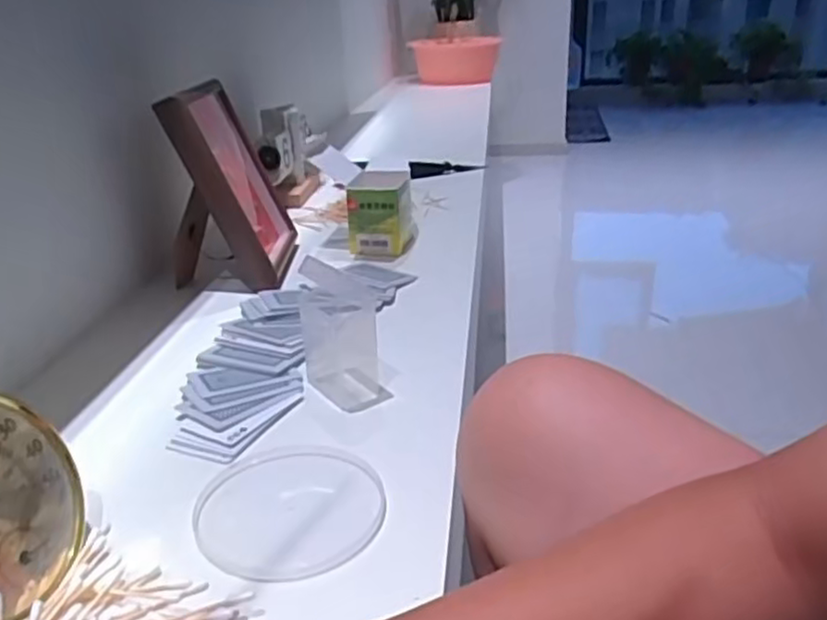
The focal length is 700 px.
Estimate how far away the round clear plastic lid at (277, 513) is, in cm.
44.1
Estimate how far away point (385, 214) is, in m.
0.853
